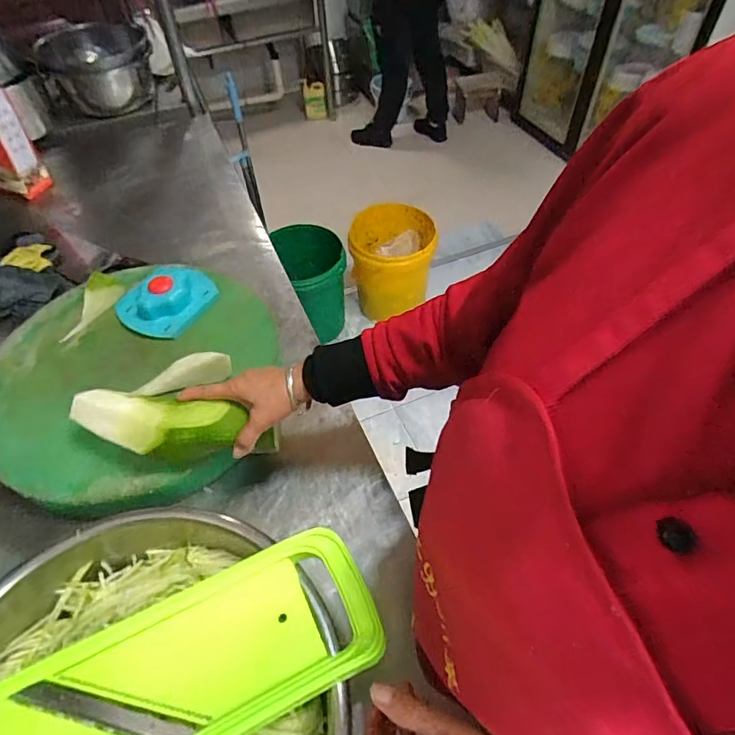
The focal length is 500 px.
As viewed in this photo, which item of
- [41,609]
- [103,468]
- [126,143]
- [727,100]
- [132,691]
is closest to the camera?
[727,100]

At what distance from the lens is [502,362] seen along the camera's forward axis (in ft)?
0.864

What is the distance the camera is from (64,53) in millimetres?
1237

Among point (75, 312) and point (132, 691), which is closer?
point (132, 691)

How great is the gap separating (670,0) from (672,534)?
263.5 cm

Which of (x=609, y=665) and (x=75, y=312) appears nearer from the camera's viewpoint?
(x=609, y=665)

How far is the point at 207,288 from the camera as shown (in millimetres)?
791

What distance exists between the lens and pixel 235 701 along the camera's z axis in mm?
380

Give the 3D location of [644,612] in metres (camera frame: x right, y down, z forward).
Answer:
(0.106, 0.094, 0.190)

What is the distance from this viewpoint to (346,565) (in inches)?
17.56

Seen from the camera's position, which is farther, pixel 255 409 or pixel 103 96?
pixel 103 96

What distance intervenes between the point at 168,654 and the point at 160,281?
539 millimetres

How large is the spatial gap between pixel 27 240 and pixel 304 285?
2.431 ft

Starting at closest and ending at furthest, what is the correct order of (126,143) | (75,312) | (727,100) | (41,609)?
(727,100)
(41,609)
(75,312)
(126,143)

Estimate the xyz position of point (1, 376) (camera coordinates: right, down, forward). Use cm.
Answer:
(-51.5, 1.3, 69.8)

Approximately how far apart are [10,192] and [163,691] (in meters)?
1.109

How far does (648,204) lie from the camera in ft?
0.751

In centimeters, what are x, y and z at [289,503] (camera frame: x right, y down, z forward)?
(-10.1, 17.4, 63.7)

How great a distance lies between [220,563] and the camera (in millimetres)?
510

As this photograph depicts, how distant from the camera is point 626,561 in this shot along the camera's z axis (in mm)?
197

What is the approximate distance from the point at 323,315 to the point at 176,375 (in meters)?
0.939

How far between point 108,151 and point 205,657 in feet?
3.781

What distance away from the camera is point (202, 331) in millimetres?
752
